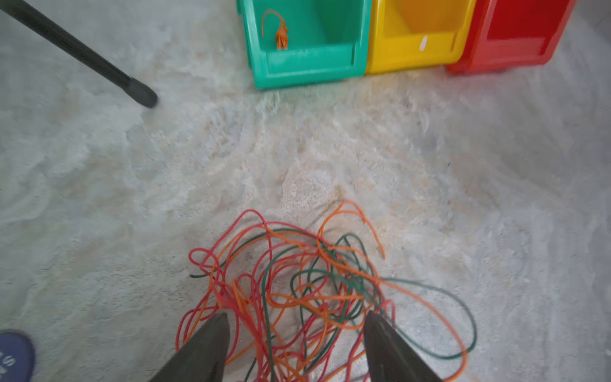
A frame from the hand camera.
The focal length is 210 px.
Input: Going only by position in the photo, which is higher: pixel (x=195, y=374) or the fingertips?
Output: In the photo, the fingertips appear higher than pixel (x=195, y=374).
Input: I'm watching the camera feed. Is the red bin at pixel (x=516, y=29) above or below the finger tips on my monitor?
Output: The red bin at pixel (x=516, y=29) appears above the finger tips in the photo.
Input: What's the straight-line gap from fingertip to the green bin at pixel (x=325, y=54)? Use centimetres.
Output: Around 22.5 centimetres to the green bin at pixel (x=325, y=54).
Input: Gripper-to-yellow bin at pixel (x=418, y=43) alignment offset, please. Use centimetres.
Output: 13.3 centimetres to the right and 12.6 centimetres up, then it's aligned.
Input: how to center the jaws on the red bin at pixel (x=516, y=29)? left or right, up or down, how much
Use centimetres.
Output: 28.6 centimetres to the right and 14.8 centimetres up.
